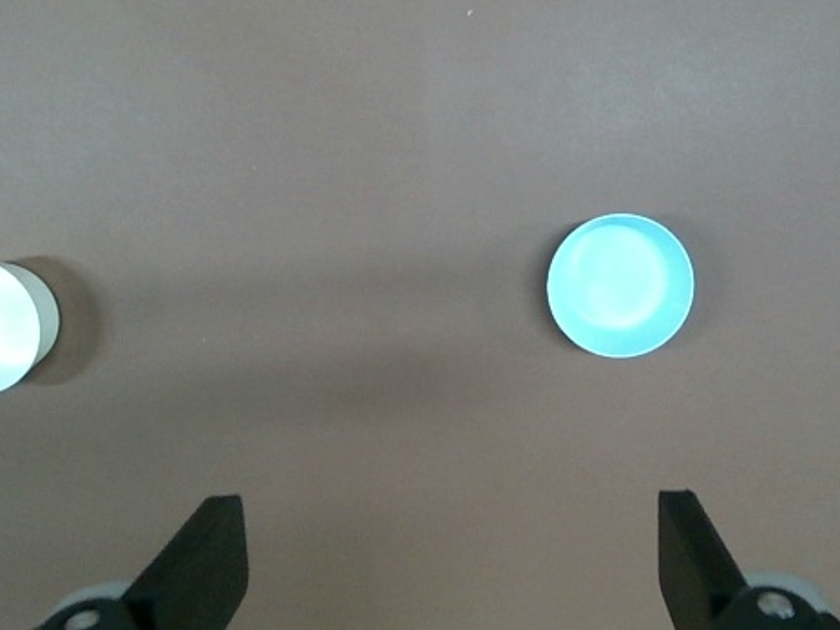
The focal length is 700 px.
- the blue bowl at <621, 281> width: 0.123 metres.
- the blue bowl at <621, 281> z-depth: 0.611 metres.
